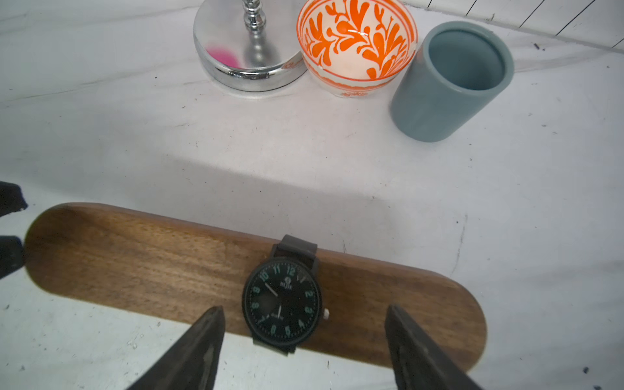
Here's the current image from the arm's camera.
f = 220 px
How far off is the stand at column 135, row 266 from the fingertips in each gripper direction (cm)? Round it. Number only. Positive means right and up and forward.
(-9, 0, 3)
From the wrist camera's point of view, how high or low is the orange-patterned bowl at column 357, row 44 relative to the gripper's aim (cm)? Round it. Number only. Count up as positive.
12
Sideways, where's the orange-patterned bowl at column 357, row 44 compared to the fingertips (cm)? Round it. Number only. Use signs: + is right.
6
is it lined up with the black watch at column 281, row 300 within 3.4 cm or not
yes
how far forward along the gripper's pointing direction is the orange-patterned bowl at column 357, row 44 relative to the finger tips
Give it in cm. Round it. Number only.
24
